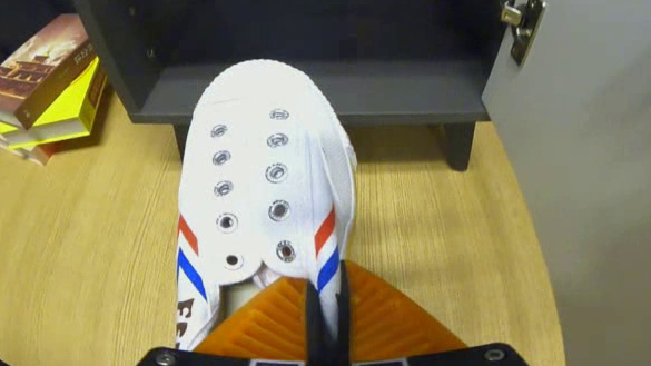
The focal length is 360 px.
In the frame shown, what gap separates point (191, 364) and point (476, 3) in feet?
1.361

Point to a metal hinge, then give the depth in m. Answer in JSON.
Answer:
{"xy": [525, 21], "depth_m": 0.208}

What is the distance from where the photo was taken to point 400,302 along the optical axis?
11.5 centimetres

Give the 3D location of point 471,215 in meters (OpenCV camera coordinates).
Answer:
(0.162, 0.047, 0.388)

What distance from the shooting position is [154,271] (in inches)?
13.68

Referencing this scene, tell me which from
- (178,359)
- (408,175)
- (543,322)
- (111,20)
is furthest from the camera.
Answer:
(408,175)

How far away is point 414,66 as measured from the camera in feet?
1.129

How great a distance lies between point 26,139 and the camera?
0.372 metres

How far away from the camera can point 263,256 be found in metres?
0.137

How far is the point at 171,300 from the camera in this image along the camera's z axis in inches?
13.05

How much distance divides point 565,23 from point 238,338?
24.8 centimetres

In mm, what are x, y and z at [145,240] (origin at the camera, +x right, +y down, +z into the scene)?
(-197, 81, 367)

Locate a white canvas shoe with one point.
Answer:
(260,180)

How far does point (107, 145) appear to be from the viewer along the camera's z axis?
43.6 cm

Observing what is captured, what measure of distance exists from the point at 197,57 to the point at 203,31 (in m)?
0.058

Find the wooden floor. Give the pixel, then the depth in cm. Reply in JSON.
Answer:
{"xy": [76, 247], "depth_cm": 35.3}

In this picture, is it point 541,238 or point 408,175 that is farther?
point 408,175

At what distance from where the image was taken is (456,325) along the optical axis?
1.043 feet

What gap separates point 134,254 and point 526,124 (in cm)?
40.4

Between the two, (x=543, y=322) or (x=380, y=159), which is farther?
(x=380, y=159)
